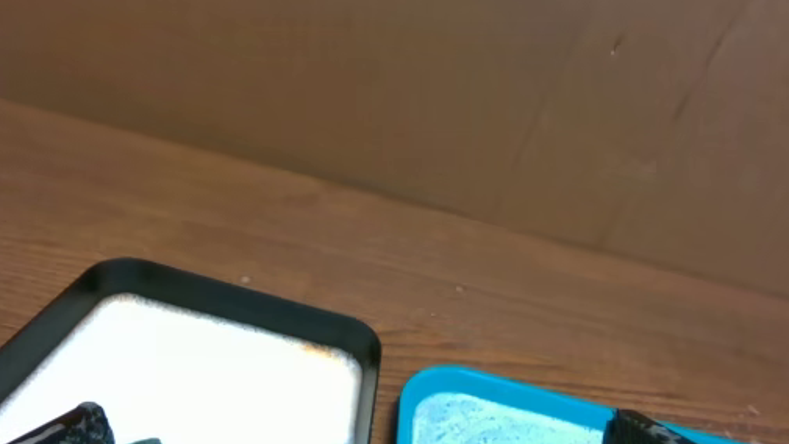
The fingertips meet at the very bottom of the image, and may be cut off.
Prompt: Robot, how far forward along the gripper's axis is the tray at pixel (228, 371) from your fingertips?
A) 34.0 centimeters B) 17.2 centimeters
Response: B) 17.2 centimeters

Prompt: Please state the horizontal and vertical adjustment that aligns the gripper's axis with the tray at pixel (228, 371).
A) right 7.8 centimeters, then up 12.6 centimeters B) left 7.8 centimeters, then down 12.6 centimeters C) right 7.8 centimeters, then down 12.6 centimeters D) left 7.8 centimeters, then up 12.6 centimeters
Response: B) left 7.8 centimeters, then down 12.6 centimeters

